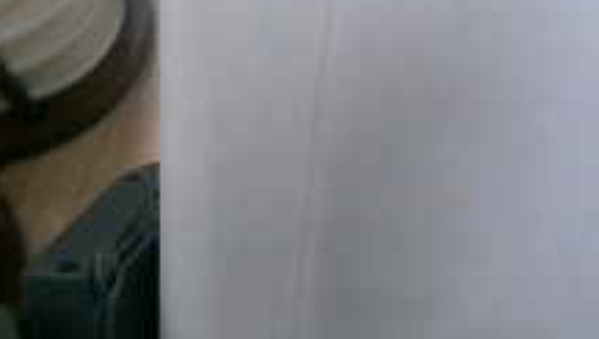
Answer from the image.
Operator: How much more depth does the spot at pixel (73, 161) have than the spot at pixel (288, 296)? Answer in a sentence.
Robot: The distance from the camera to the spot at pixel (73, 161) exceeds that to the spot at pixel (288, 296) by 14.5 centimeters.
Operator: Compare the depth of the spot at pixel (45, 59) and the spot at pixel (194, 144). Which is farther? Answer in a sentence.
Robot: When the spot at pixel (45, 59) and the spot at pixel (194, 144) are compared by camera distance, the farther is the spot at pixel (45, 59).
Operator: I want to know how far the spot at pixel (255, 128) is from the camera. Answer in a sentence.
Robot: The z-distance from the camera to the spot at pixel (255, 128) is 5.4 centimeters.
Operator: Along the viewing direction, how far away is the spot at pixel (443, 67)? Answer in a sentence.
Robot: From where the picture was taken, the spot at pixel (443, 67) is about 4.7 centimeters away.
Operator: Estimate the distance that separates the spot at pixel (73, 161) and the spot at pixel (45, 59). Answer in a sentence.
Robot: The vector from the spot at pixel (73, 161) to the spot at pixel (45, 59) has a length of 3.5 centimeters.
